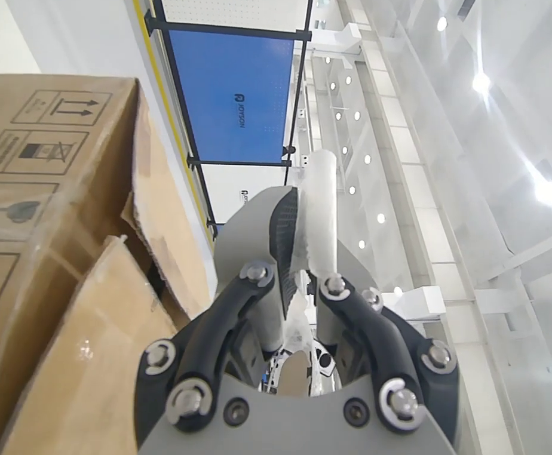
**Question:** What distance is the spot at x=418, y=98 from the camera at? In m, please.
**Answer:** 9.448 m

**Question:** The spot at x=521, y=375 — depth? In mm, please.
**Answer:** 6292 mm

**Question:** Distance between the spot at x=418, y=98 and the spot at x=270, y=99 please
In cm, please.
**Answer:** 923.4 cm

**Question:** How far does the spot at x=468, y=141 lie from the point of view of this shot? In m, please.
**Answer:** 7.982 m

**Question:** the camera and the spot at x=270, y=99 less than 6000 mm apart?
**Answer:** Yes

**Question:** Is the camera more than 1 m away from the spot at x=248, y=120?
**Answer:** Yes

